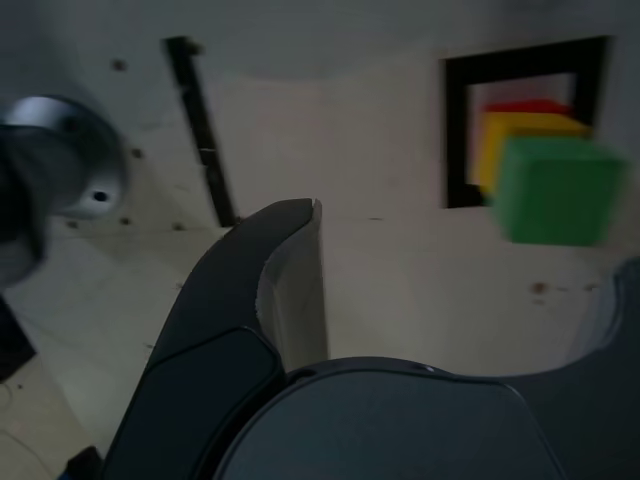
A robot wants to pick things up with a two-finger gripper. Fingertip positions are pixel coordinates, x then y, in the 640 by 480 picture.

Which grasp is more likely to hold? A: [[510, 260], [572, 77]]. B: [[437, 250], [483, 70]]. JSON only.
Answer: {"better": "A", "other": "slips"}

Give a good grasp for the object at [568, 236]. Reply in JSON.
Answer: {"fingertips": [[517, 246], [567, 98]]}

